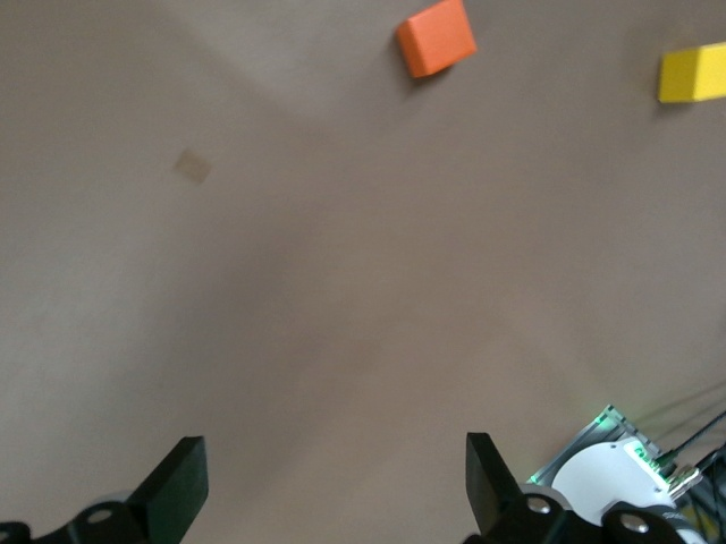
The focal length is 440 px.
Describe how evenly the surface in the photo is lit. The surface is lit softly but unevenly, with some faint, blurry darker areas.
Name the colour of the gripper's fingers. Black
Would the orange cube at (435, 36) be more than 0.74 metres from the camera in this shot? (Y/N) N
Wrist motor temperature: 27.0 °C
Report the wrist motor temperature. The wrist motor temperature is 27.0 °C.
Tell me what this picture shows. A robot gripper's two black fingers are at the bottom edge, over a plain brownish-grey surface with an orange block and a yellow block near the top, and some wired equipment with green lights at the lower right.
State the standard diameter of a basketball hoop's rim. A standard basketball rim is 18 inches, or about 46 centimetres, in diameter.
